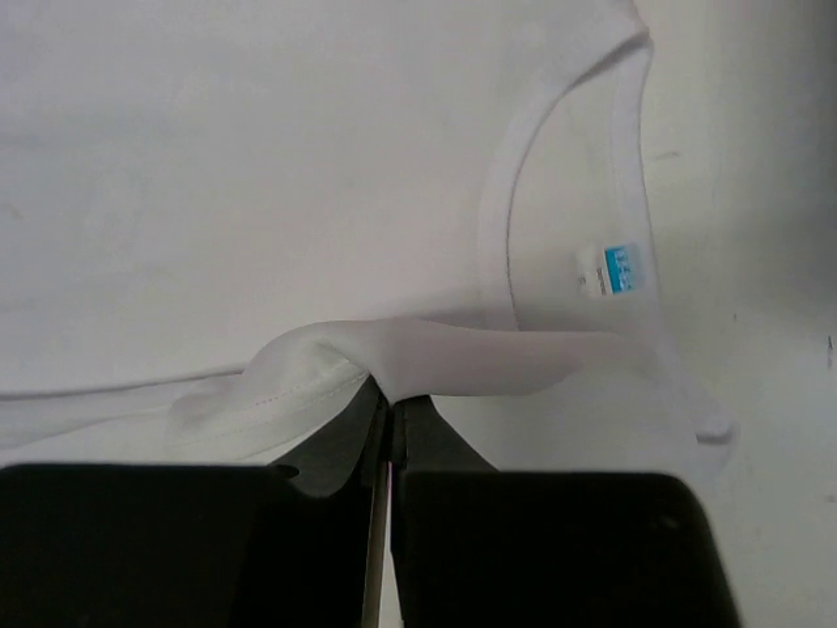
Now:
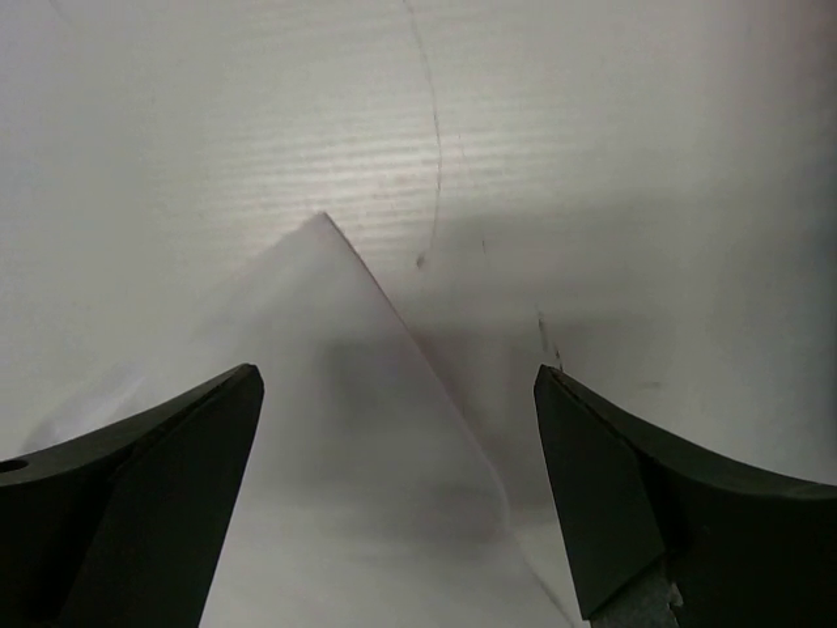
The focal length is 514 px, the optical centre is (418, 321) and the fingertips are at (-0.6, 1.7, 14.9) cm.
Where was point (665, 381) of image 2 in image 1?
[681, 152]
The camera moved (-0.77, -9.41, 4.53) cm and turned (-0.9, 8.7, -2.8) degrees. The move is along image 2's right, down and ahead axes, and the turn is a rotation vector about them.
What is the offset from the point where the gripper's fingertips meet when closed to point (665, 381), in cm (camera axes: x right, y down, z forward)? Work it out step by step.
In image 1: (681, 152)
Lens distortion: small
With the camera's turn undone = (681, 152) rotated by (0.9, -8.7, 2.8) degrees = (597, 164)
Shift in y = 164 - 381 = -217 px
Pixels from centre = 164 - 321 = -157 px
Depth = (focal length × move down - pixels from centre × move ahead) / shift = (514 × (-9.41) - (-157) × 4.53) / (-217) = (-4836.74 - (-711.21)) / (-217) = -4125.53 / (-217) = 19.0 cm
Right of the camera = (x - centre x) × depth / focal length = (665 - 418) × 19.0 / 514 = 9.1 cm
Down from the camera = (y - centre y) × depth / focal length = (381 - 321) × 19.0 / 514 = 2.2 cm
Offset = (right, down, depth) - fingertips = (9.1, 2.2, 19.0) - (-0.6, 1.7, 14.9) = (9.7, 0.5, 4.1) cm
Between the fingers? no
